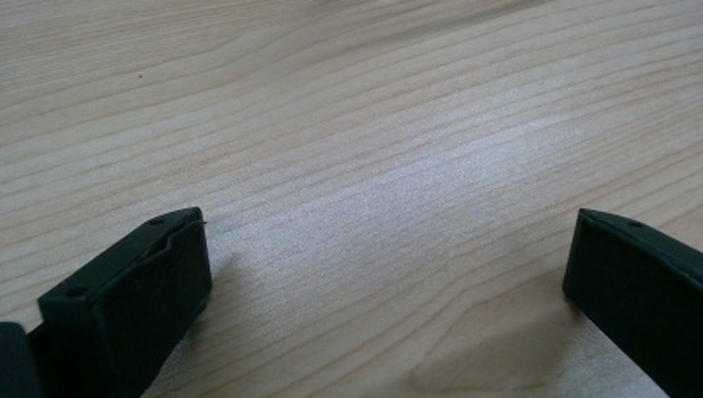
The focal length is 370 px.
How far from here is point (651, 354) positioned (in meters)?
0.064

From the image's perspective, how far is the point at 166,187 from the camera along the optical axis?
0.110 meters

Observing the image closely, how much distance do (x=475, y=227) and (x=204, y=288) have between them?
74 millimetres

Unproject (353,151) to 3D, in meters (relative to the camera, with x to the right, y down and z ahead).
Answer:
(0.001, -0.015, 0.116)

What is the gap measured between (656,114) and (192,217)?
5.84 inches

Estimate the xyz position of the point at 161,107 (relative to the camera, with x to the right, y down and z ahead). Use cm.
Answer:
(-6.4, -3.1, 12.4)

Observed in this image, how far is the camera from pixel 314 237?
0.103 metres

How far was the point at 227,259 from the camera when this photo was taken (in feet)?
0.330

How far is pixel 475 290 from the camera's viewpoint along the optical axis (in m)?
0.097

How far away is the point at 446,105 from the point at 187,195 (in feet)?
0.289

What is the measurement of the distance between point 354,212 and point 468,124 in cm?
4.9

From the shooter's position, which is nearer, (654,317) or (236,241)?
(654,317)

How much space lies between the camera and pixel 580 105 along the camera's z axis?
12.5 cm

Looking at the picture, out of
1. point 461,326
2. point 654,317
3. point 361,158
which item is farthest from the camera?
point 361,158

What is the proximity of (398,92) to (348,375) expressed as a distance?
9.0 centimetres

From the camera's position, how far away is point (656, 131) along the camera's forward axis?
121 millimetres

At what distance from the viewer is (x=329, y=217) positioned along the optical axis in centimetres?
10.6

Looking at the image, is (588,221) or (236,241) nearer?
(588,221)

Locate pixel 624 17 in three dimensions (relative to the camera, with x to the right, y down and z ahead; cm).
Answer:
(10.8, -7.2, 14.5)

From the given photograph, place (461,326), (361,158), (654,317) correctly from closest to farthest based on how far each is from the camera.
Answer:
(654,317) < (461,326) < (361,158)

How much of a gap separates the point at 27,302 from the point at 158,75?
0.081m

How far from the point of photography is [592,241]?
7.5 cm

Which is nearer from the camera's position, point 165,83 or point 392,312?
point 392,312
